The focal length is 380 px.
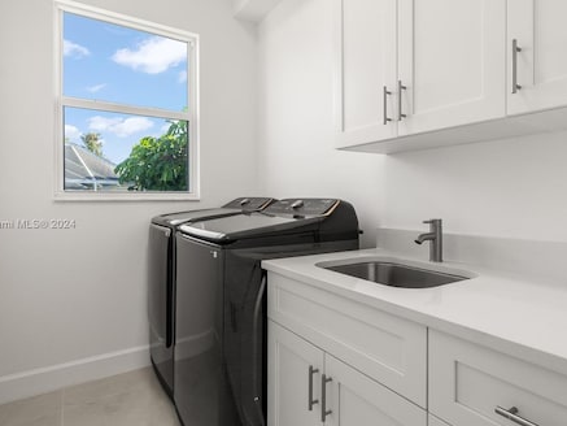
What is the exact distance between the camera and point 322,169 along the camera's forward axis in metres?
2.34

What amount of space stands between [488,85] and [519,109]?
0.41ft

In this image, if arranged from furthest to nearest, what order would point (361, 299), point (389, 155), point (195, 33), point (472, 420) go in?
point (195, 33), point (389, 155), point (361, 299), point (472, 420)

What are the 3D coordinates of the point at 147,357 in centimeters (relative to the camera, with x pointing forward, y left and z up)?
(275, 95, -103)

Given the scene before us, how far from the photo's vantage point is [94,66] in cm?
275

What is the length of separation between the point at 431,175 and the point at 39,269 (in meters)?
2.37

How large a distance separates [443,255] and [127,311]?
2.17 metres

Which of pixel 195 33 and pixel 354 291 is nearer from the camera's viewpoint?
pixel 354 291

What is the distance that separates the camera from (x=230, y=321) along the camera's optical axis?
1464 mm

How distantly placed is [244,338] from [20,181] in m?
1.80

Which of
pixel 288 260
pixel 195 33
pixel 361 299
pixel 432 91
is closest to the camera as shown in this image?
pixel 361 299

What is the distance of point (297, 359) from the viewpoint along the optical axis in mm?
1331

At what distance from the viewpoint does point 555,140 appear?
1.16 meters

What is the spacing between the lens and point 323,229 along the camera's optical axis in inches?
69.4

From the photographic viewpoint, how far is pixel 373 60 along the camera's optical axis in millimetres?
1469

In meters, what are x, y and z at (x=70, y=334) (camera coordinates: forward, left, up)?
(2.55, 1.34, -0.78)

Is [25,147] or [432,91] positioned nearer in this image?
[432,91]

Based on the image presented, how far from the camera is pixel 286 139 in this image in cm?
275

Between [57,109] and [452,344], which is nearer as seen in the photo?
[452,344]

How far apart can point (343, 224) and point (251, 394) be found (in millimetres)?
857

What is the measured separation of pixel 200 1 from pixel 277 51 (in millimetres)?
676

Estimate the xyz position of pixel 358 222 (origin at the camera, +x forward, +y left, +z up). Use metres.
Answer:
(2.02, -0.42, -0.05)

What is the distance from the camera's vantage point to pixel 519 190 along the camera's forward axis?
4.17 feet
